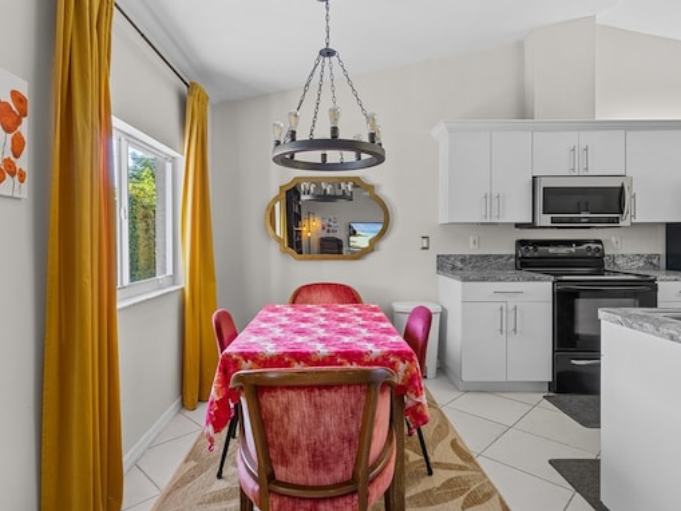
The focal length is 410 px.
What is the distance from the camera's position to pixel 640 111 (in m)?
3.95

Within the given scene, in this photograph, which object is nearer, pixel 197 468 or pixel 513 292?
pixel 197 468

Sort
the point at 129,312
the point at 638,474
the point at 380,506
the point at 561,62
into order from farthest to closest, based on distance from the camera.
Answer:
the point at 561,62 > the point at 129,312 > the point at 380,506 > the point at 638,474

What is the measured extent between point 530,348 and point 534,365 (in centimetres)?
14

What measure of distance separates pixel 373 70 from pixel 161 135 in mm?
2103

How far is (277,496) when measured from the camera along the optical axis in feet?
4.27

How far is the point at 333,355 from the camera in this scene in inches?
65.4

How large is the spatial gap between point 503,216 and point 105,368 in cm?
320

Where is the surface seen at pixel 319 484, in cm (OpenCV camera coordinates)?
(-7, 73, 130)

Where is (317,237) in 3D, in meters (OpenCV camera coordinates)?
(-0.22, -0.17, 3.93)

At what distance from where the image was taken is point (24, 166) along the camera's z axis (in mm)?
1423

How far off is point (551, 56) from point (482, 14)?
2.99 ft

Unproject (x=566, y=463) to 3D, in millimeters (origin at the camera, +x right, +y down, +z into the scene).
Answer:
(1242, 1149, 2340)

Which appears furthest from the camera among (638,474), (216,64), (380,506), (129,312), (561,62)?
(561,62)

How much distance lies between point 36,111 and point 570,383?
386cm

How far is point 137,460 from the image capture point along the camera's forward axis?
229 centimetres

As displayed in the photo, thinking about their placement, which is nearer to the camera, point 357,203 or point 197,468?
point 197,468

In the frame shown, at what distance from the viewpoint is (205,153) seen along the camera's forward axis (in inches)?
132

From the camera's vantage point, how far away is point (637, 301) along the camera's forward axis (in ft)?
11.0

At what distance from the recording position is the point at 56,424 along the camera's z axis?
152 centimetres

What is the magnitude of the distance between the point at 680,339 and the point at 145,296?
2.53 metres

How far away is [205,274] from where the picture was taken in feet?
10.8

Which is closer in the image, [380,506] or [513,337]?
[380,506]
